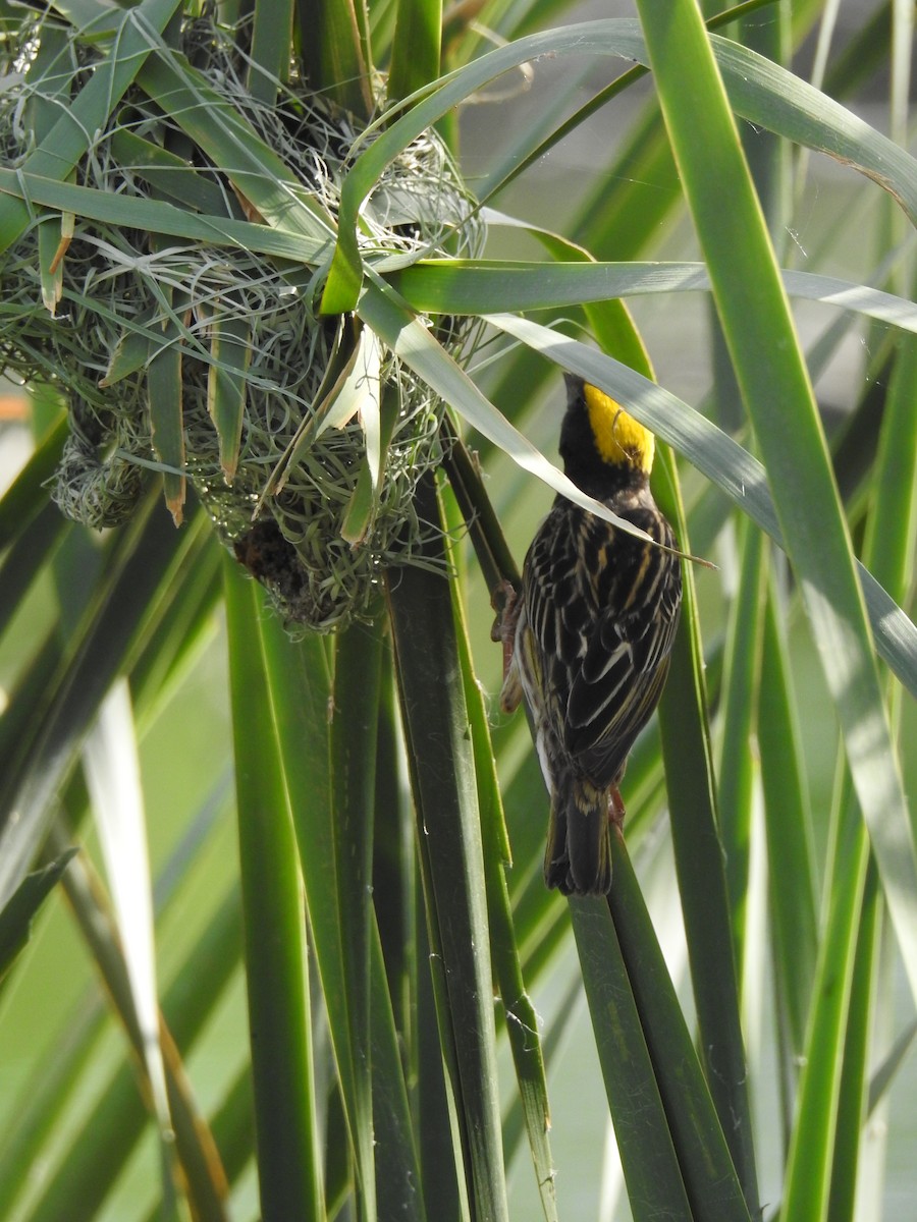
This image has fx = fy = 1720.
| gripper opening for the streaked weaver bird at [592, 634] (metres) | 0.046 |
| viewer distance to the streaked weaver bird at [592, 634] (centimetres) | 46.8 |
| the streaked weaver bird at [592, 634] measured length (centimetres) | 13.5 |
